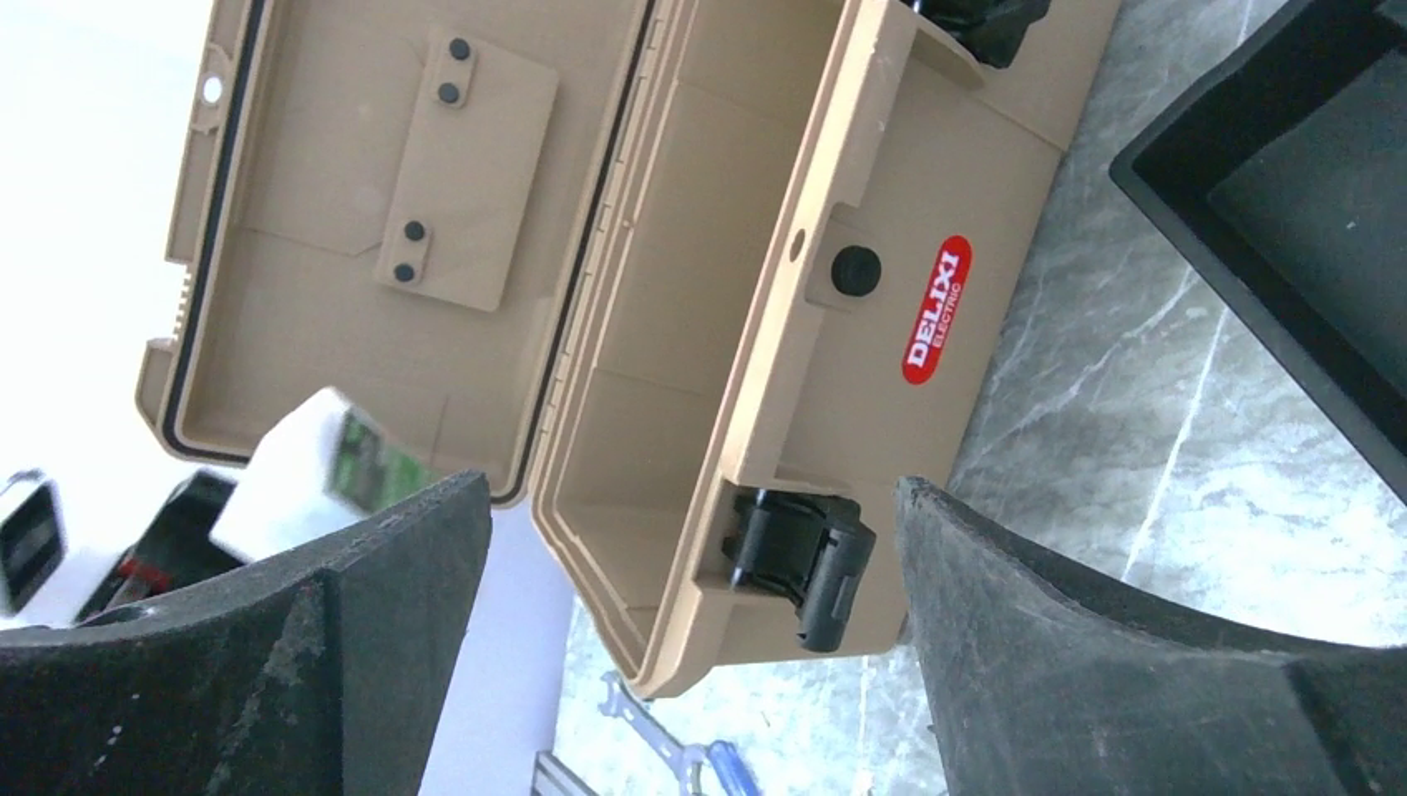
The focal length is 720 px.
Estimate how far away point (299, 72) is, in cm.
43.5
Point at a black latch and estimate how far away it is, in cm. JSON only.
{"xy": [788, 518], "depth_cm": 31.9}
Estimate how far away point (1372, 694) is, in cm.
4.3
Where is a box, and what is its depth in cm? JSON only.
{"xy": [628, 231], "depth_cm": 49.5}
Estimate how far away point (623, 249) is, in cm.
49.6
